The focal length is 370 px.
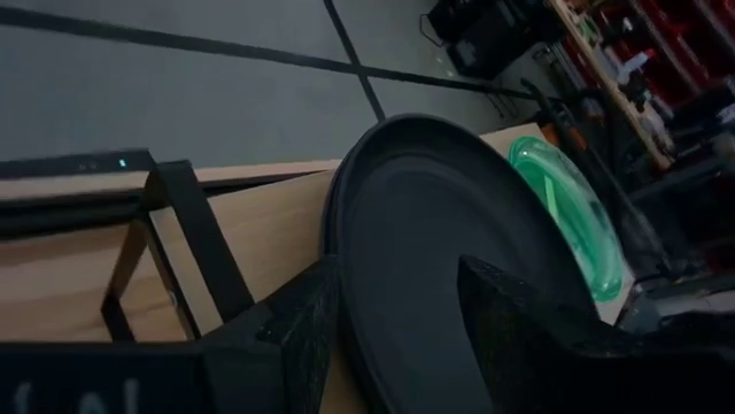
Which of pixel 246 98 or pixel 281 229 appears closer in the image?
pixel 281 229

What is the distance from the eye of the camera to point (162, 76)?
1.347 m

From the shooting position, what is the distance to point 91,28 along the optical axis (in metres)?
1.270

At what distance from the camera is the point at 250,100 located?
60.43 inches

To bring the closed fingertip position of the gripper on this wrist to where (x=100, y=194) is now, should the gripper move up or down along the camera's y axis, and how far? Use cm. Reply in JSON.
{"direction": "up", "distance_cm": 3.1}

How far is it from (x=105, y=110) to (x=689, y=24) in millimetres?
3498

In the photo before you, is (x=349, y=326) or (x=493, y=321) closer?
(x=493, y=321)

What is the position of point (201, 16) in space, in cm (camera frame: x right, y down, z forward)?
(-72.9, -84.0, 159.5)

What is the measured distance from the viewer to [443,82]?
2.618 m

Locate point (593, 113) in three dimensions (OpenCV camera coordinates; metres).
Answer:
(1.597, -0.700, 2.642)

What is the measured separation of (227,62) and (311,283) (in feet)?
5.624

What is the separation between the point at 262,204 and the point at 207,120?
53.29 inches

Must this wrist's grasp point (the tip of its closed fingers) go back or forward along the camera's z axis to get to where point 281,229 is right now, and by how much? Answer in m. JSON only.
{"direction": "forward", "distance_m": 0.071}

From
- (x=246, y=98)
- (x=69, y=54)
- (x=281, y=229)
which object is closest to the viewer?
(x=281, y=229)

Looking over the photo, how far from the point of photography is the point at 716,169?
218.7 cm

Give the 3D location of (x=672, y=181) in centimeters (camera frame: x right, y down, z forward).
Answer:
(193.7, -19.2, 235.7)

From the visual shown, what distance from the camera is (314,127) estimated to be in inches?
66.22

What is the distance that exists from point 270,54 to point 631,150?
7.958ft

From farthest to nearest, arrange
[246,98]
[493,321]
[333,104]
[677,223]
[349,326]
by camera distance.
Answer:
[677,223]
[333,104]
[246,98]
[349,326]
[493,321]

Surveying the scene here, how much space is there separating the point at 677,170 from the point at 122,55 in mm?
3053

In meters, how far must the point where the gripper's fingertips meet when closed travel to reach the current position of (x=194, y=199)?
0.072

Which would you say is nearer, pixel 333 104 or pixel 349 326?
pixel 349 326

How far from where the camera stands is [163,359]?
34 millimetres

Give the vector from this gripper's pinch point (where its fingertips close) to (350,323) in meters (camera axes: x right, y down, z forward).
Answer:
(-0.018, 0.024, 0.034)

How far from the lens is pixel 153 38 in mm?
1399

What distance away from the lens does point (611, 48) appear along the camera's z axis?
2598 millimetres

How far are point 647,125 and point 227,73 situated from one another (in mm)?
2515
